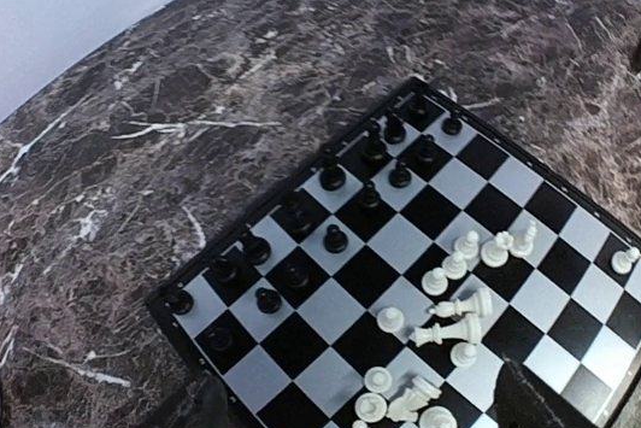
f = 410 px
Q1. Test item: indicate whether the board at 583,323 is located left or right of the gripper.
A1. Pretty sure it's right.

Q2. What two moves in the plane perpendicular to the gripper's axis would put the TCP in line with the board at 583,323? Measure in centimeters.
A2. Shift 14.7 centimeters right and 9.4 centimeters down.

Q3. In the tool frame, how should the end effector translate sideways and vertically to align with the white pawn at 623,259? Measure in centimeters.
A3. It's 18.5 centimeters right and 6.5 centimeters down.

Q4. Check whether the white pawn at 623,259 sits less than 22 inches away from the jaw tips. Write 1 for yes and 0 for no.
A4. 1

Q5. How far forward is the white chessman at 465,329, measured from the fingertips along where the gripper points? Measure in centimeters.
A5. 10.3 centimeters in the pointing direction.

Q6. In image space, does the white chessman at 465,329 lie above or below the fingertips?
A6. The white chessman at 465,329 appears above the fingertips in the image.

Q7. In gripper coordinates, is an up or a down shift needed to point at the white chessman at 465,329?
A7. You'd move down.

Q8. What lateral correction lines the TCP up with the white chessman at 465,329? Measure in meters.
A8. Should be 0.062 meters right.

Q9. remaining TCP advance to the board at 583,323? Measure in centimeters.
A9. 10.7 centimeters from the fingertips.

